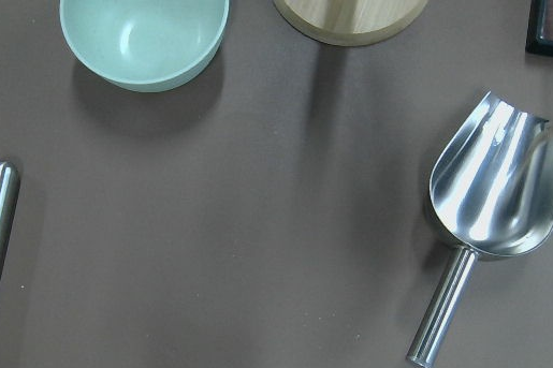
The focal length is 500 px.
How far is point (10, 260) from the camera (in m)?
0.43
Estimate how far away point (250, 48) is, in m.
0.44
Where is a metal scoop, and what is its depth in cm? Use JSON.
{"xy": [497, 176], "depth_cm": 39.2}
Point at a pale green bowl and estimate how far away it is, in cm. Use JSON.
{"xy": [148, 45], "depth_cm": 43.8}
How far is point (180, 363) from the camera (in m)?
0.41
